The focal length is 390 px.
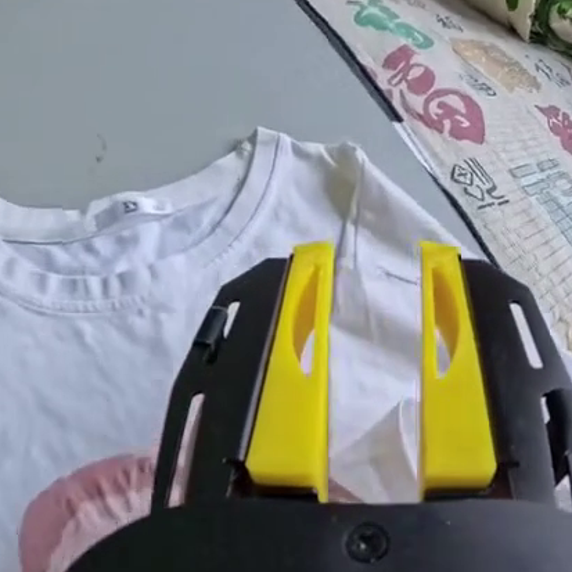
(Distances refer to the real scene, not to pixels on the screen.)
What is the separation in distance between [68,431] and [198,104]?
1.373ft

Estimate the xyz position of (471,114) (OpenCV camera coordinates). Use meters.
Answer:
(0.355, -0.336, 0.650)

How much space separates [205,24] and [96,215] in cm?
45.3

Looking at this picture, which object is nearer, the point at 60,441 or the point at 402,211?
the point at 60,441

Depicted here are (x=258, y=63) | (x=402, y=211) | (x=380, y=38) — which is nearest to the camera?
(x=402, y=211)

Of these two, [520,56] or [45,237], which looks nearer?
[45,237]

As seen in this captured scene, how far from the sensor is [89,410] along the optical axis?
12.06 inches

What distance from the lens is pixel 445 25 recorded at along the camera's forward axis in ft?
2.985

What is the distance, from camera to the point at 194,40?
576 millimetres

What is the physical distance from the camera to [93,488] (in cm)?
27.9

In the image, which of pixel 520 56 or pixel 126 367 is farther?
pixel 520 56

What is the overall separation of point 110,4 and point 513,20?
1.290 m

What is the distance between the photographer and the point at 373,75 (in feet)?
2.118

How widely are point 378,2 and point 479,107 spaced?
49.5cm

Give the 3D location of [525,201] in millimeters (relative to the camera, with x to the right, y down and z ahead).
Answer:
(395, -136, 551)

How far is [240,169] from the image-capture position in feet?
1.459

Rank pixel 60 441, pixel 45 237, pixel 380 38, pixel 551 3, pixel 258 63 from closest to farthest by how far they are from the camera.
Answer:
pixel 60 441
pixel 45 237
pixel 258 63
pixel 380 38
pixel 551 3

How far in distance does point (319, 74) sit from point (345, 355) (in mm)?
464

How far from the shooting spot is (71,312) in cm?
34.1

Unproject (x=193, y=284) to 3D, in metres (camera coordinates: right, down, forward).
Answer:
(-0.089, 0.000, 0.373)

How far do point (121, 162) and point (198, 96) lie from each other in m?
0.158

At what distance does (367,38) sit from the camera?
0.725 metres

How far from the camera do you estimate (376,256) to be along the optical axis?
41.5 cm
